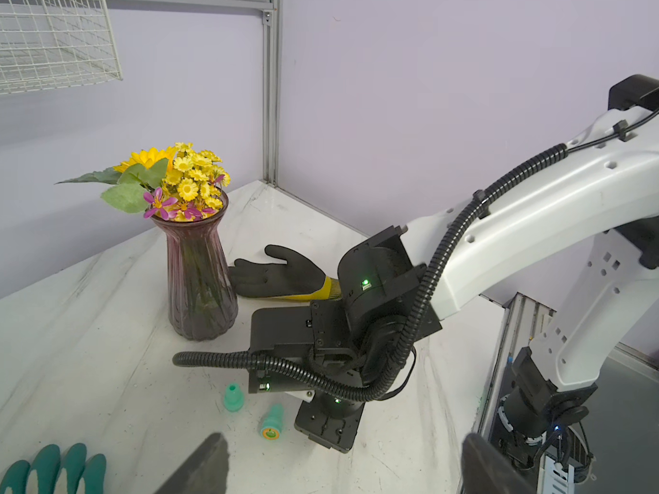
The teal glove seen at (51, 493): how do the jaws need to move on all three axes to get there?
left by 31.0 centimetres / down by 25.9 centimetres / forward by 13.8 centimetres
